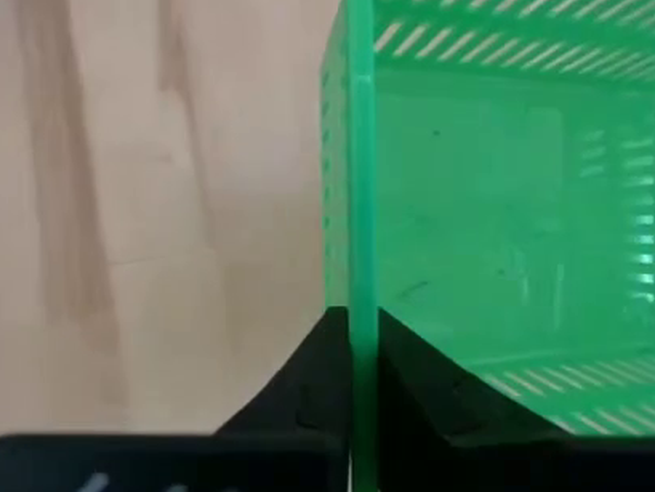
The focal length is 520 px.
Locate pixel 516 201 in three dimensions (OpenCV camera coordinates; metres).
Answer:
(0.064, -0.015, 0.179)

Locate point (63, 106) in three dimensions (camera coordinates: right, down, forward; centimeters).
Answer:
(-11.5, -6.0, 21.8)

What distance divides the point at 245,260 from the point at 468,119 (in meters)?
0.116

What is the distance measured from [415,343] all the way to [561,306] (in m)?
0.120

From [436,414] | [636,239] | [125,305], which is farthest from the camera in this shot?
[125,305]

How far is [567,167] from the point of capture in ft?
0.603

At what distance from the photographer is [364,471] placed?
8.6cm

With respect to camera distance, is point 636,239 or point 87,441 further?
point 636,239

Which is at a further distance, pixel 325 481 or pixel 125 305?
pixel 125 305

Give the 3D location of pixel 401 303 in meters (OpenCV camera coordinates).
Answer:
(0.023, 0.018, 0.168)

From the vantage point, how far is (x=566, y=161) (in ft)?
0.602

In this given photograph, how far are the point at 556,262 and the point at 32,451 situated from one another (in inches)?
7.07

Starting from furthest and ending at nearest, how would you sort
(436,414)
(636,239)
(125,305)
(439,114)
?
(125,305), (636,239), (439,114), (436,414)

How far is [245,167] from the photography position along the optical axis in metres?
0.239

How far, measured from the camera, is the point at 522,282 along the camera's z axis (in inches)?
7.12

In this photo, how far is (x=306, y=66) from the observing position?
25.0cm

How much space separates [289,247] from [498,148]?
4.19 inches

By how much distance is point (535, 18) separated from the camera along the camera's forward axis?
141 millimetres

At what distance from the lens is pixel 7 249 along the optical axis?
210 mm

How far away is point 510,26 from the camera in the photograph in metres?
0.145

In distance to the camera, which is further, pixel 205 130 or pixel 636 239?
pixel 205 130

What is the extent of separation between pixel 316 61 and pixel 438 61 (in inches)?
4.01

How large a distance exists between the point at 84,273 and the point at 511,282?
17.1 cm
